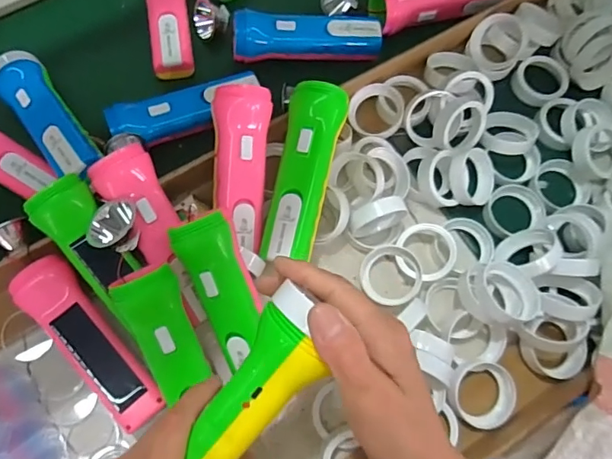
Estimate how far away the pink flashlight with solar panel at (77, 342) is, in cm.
40.5
